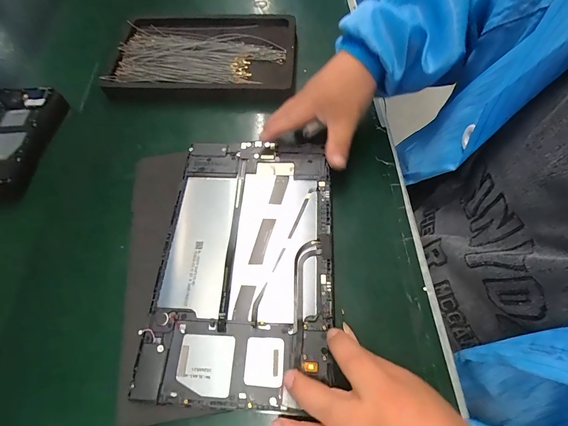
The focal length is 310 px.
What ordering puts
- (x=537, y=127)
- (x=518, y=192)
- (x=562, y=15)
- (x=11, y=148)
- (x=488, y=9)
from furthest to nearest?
1. (x=11, y=148)
2. (x=488, y=9)
3. (x=518, y=192)
4. (x=537, y=127)
5. (x=562, y=15)

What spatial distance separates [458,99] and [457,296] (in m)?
0.17

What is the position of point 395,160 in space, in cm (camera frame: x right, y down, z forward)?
(12.5, -5.9, 34.5)

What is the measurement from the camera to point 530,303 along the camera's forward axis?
20.6 centimetres

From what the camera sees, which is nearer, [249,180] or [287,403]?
[287,403]

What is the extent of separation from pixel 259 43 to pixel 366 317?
387mm

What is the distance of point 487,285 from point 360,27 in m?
0.24

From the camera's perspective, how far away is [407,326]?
26.6 centimetres

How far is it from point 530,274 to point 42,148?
19.29 inches

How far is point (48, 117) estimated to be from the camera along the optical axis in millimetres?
383

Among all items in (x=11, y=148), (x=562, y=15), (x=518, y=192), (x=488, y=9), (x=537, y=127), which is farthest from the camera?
(x=11, y=148)

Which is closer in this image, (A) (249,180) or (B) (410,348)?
(B) (410,348)

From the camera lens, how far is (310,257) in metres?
0.27

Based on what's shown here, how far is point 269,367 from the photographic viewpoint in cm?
23.1

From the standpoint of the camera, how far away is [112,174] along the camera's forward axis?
358 mm

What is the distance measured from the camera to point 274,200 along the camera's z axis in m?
0.30

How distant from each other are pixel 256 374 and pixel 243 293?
0.203ft

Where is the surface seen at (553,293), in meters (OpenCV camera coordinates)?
(0.164, 0.049, 0.189)

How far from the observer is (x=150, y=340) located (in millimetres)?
241

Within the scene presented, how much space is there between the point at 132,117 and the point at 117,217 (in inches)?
5.66

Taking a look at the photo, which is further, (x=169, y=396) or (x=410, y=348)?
(x=410, y=348)

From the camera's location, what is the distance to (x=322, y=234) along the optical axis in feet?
0.92

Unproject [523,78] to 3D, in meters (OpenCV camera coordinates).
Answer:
(0.147, -0.082, 0.189)
